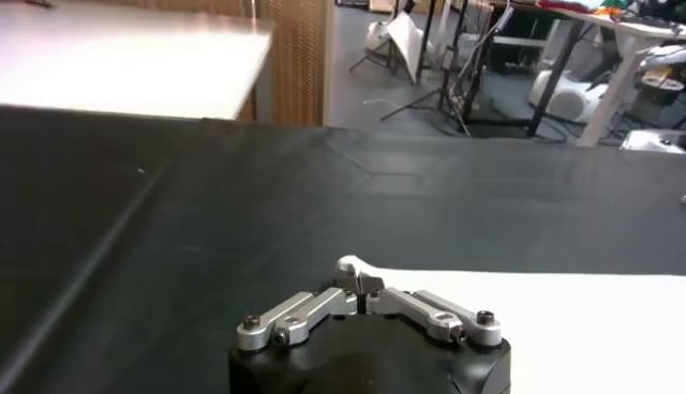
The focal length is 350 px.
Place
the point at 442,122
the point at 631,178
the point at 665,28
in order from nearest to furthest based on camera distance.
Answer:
the point at 631,178 → the point at 665,28 → the point at 442,122

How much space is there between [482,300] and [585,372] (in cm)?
7.5

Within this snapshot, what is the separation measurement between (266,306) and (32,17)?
2.800 feet

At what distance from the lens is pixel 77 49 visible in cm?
58.3

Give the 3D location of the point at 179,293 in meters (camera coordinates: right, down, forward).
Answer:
(-0.104, 0.061, 0.223)

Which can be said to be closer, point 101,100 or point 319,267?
point 319,267

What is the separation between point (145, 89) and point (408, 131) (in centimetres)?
189.2

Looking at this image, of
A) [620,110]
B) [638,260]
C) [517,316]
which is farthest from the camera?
[620,110]

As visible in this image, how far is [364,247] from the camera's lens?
0.881 ft

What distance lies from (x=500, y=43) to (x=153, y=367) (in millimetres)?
3975

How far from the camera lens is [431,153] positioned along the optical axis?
15.35 inches

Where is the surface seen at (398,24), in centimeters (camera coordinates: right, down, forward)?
(44.9, -143.0, 287.8)

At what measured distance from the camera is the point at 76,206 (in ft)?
0.909

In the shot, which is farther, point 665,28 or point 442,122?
point 442,122

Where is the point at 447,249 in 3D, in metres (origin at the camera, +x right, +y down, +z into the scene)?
(0.081, 0.040, 0.275)

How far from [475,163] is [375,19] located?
5.081 meters

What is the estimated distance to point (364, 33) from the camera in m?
4.236

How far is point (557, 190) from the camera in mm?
353

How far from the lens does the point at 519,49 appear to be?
11.355ft

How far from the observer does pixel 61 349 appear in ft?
0.619

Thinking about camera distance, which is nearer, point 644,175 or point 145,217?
point 145,217

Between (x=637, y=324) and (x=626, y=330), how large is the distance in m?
0.010

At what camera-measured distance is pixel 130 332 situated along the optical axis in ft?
0.654
